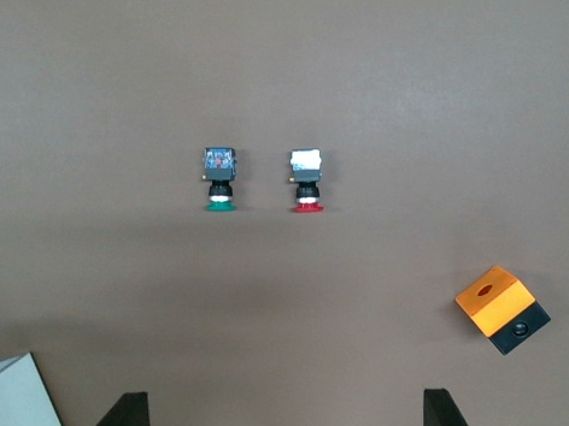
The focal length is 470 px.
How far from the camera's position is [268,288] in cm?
63.2

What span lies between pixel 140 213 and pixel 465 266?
43.8cm

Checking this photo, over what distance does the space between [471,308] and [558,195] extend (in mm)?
188

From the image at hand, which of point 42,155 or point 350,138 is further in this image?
point 42,155

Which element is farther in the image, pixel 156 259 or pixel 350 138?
pixel 156 259

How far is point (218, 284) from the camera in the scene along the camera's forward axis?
2.091ft

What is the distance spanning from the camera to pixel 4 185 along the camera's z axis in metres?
0.645

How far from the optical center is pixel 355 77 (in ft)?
1.906

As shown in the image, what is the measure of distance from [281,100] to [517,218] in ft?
1.118

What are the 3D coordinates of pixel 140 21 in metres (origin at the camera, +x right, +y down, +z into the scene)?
(-0.177, -0.238, 0.596)

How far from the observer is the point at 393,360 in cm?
63.0

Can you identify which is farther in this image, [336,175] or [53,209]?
[53,209]

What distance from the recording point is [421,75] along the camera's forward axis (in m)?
0.572

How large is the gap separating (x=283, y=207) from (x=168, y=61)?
233 mm

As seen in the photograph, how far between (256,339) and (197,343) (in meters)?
0.083

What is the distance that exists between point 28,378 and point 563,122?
784mm

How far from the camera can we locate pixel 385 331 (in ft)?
2.052

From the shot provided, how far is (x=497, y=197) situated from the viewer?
0.585 m

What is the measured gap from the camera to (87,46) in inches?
23.92

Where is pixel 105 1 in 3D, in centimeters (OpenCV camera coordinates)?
(-22.0, -26.1, 59.7)

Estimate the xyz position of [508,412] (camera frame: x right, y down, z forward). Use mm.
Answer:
(316, 282, 626)
